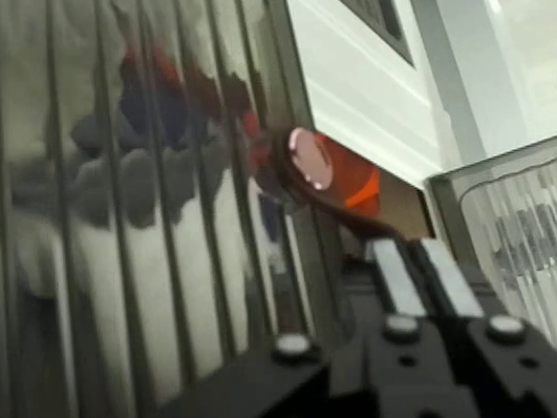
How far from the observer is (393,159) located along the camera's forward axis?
1.143 feet

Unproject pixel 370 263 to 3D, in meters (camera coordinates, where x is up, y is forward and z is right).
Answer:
(-0.011, 0.158, 0.019)

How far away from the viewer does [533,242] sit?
366 millimetres

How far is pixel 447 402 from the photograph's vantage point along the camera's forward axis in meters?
0.102

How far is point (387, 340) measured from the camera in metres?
0.125

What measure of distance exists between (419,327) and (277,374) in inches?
1.15

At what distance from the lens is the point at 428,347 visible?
12.5 centimetres

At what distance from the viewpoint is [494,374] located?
0.124 meters

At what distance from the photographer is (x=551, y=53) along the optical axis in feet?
7.477

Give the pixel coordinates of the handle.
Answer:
(311, 160)

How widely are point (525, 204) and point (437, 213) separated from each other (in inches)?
1.60

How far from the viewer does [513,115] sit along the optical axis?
2.442ft

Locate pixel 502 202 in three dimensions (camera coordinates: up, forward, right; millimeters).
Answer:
(3, 372, 108)
